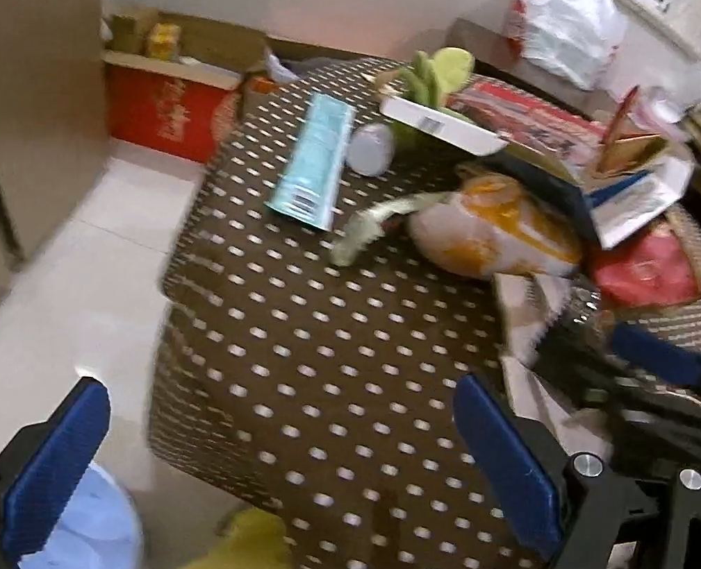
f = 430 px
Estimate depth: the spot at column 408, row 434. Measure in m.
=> 0.156 meters
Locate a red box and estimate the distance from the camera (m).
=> column 168, row 107, 1.091 meters
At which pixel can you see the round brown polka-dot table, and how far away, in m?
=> column 315, row 356, 0.165 meters
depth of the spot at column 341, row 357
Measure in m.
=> 0.168 meters
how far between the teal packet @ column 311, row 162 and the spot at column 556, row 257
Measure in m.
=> 0.142 meters
